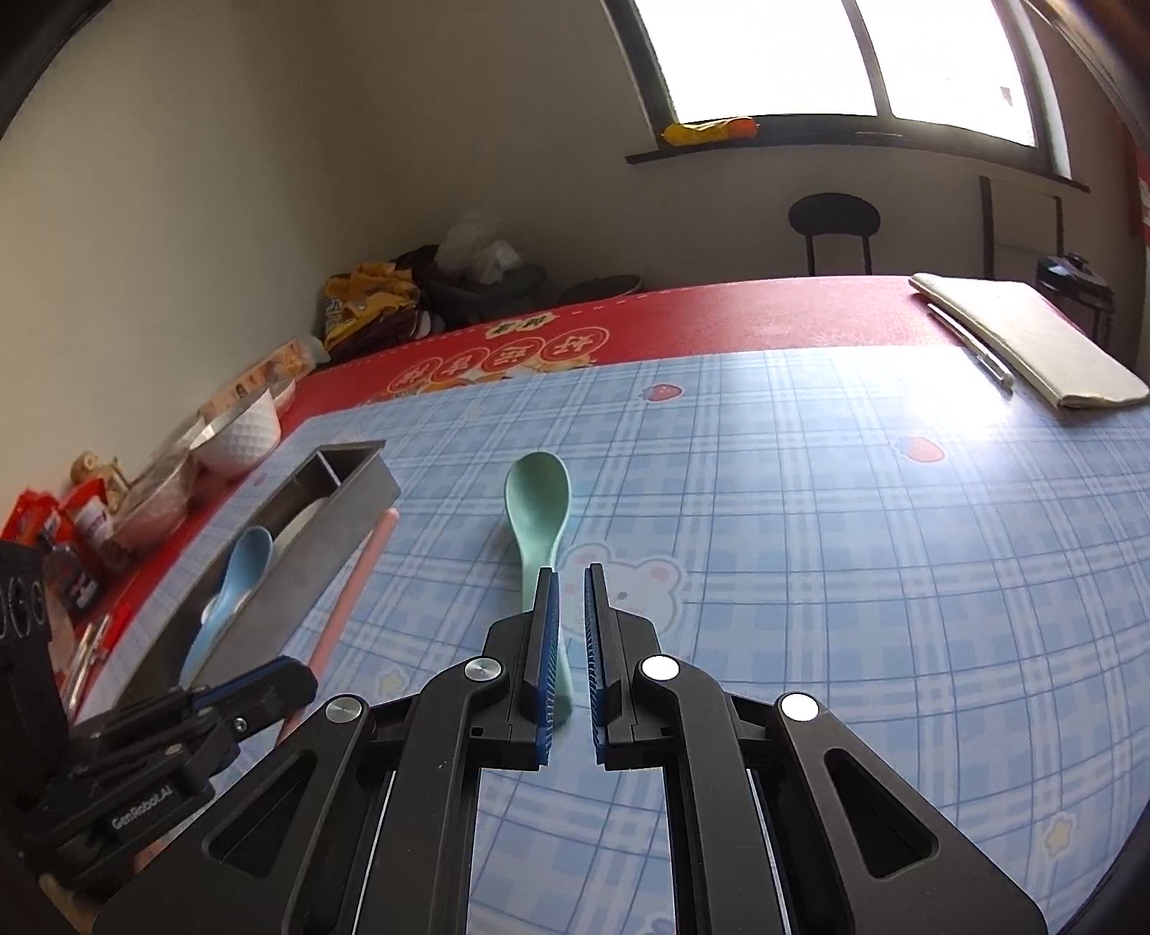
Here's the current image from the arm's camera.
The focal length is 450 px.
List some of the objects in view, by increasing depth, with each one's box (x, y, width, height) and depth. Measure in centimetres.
pink stick: [276, 507, 123, 238], 20.9 cm
green spoon: [505, 452, 68, 274], 23.5 cm
blue spoon: [179, 526, 94, 163], 24.8 cm
gray cutlery tray: [117, 442, 283, 265], 26.4 cm
white bowl: [191, 388, 90, 91], 44.0 cm
black chair: [788, 193, 93, 82], 82.1 cm
yellow plastic bag: [324, 263, 96, 88], 96.4 cm
white plastic bag: [435, 211, 63, 67], 98.2 cm
white plastic bag: [469, 240, 54, 45], 101.2 cm

